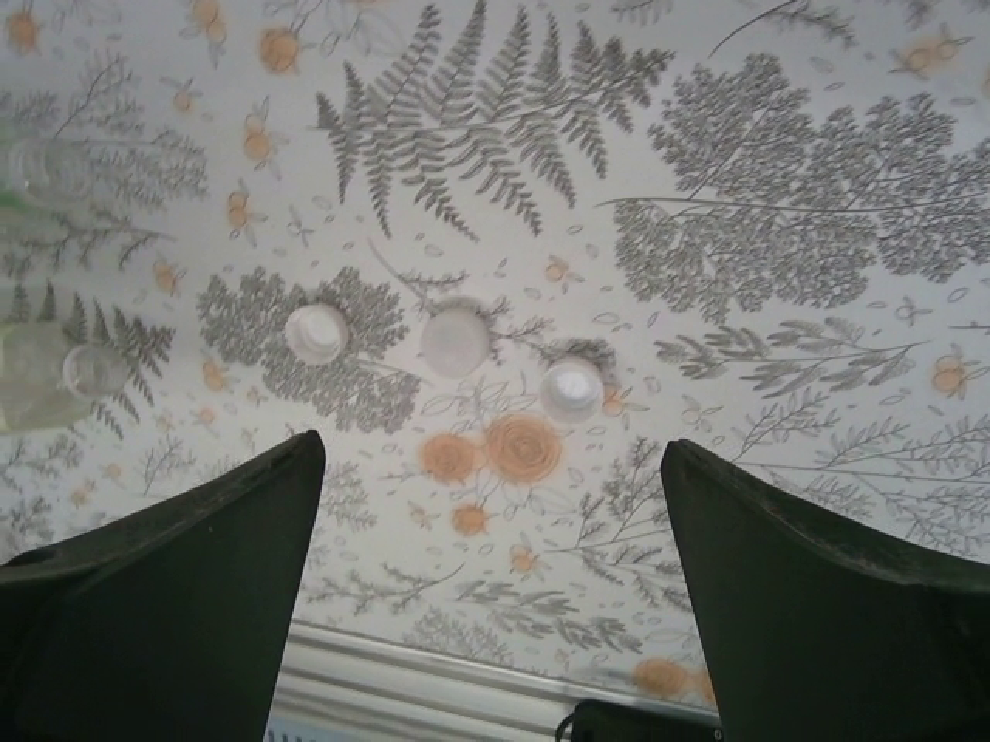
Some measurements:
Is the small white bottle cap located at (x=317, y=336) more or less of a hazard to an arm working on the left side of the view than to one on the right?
more

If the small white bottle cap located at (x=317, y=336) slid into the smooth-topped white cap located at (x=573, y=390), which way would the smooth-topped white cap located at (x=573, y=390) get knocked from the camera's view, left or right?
right

